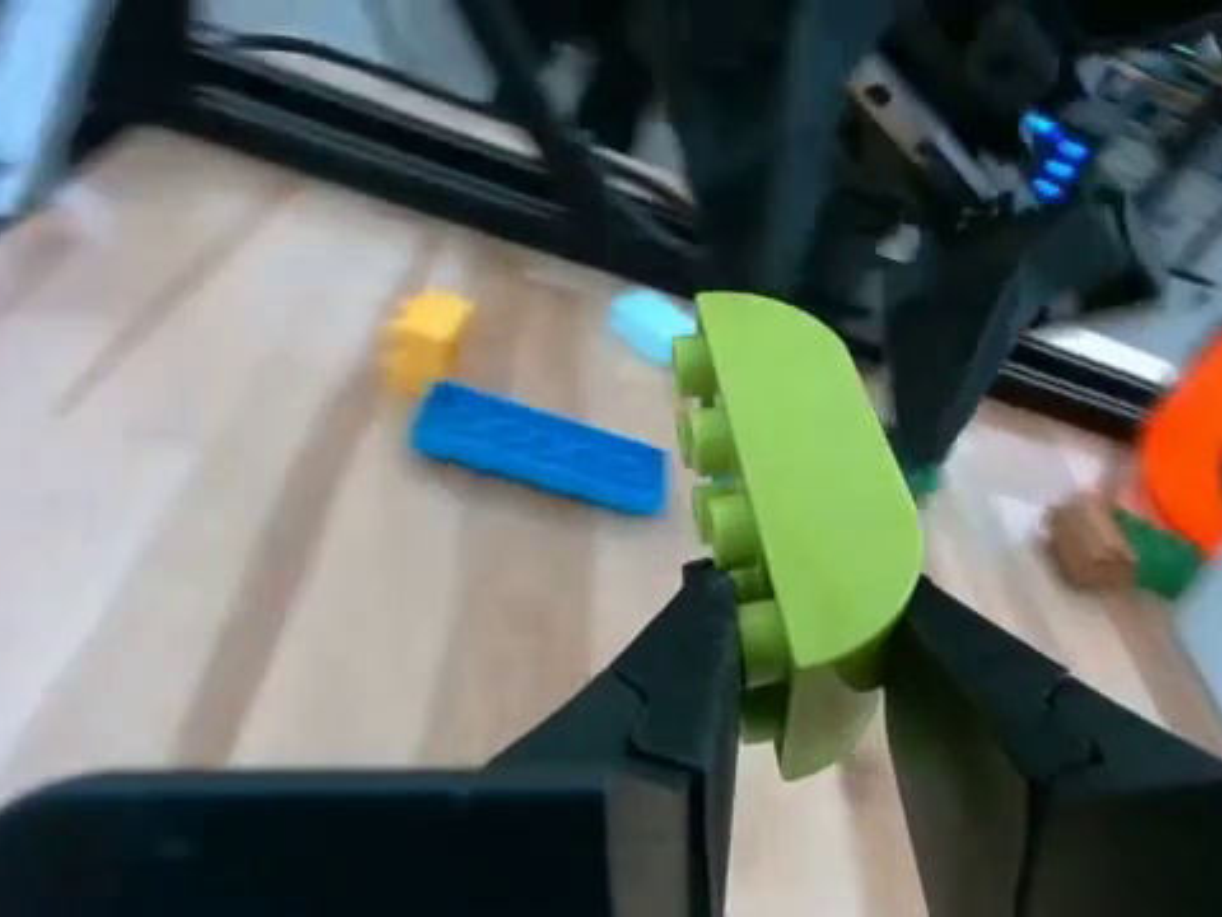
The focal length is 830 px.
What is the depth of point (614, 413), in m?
0.373
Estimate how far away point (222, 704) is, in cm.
21.5
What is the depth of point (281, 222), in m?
0.378
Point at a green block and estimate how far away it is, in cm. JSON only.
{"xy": [803, 510], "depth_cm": 9.8}
